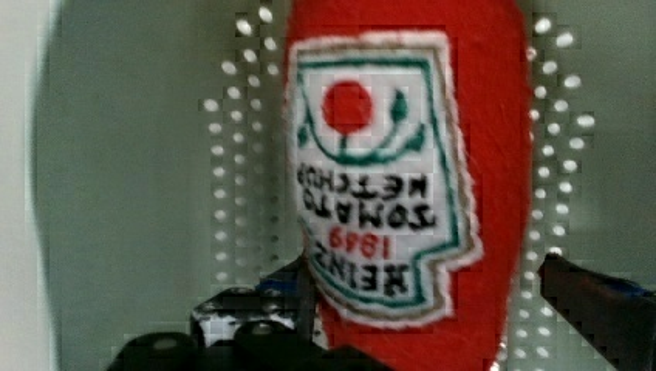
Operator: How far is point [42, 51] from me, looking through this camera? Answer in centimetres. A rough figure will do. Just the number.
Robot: 16
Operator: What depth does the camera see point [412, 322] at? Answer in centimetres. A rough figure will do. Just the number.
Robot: 14
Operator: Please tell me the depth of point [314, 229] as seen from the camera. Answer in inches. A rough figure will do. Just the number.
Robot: 5
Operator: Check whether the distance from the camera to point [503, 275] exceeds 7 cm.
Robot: Yes.
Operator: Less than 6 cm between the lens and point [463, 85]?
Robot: No.
